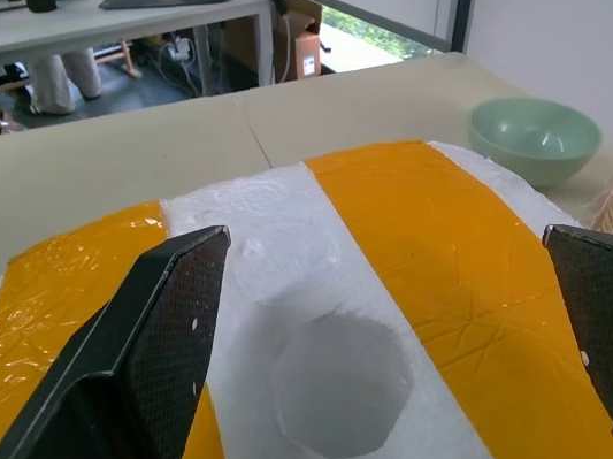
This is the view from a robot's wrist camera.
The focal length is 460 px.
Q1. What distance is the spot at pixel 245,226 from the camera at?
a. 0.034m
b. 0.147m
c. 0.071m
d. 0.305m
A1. b. 0.147m

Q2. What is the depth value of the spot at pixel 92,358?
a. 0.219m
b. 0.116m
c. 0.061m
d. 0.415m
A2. c. 0.061m

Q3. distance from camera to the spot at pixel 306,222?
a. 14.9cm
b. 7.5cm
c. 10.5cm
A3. a. 14.9cm

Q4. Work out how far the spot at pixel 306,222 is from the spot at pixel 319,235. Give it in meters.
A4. 0.007m

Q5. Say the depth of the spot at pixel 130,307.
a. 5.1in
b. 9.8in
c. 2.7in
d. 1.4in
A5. c. 2.7in

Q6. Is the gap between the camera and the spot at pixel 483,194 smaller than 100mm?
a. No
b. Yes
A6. a. No

